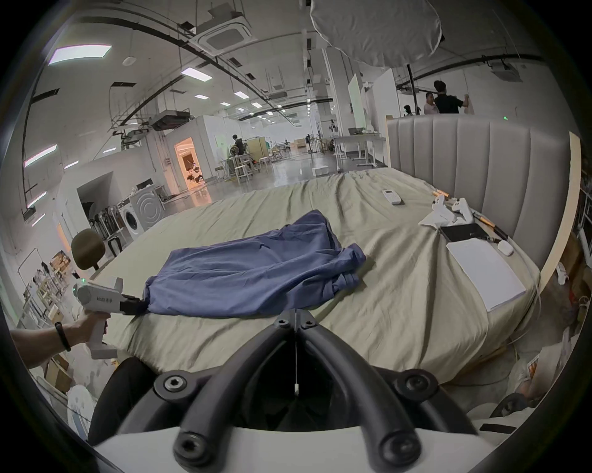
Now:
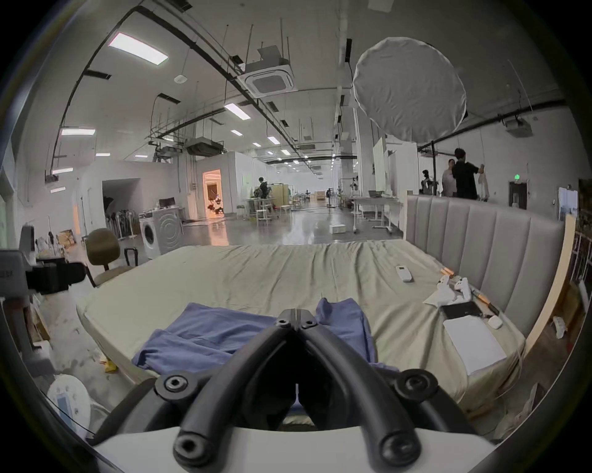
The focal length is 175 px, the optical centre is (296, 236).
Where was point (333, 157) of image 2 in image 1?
[308, 102]
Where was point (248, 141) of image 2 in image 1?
[216, 103]
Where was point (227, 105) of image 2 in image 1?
[184, 71]
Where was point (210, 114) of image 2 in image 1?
[169, 85]
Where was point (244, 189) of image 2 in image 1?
[219, 151]
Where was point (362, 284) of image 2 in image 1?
[344, 211]
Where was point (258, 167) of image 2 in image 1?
[231, 126]
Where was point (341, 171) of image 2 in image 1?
[319, 115]
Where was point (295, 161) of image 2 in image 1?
[268, 112]
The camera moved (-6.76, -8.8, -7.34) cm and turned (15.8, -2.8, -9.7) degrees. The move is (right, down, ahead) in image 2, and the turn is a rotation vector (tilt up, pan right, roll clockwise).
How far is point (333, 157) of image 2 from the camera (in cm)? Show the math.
In image 1: (308, 102)
Lens distortion: too large to triangulate
Depth ≈ 699.7 cm
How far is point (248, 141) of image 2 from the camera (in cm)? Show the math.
In image 1: (216, 103)
Lens distortion: too large to triangulate
Depth ≈ 727.1 cm
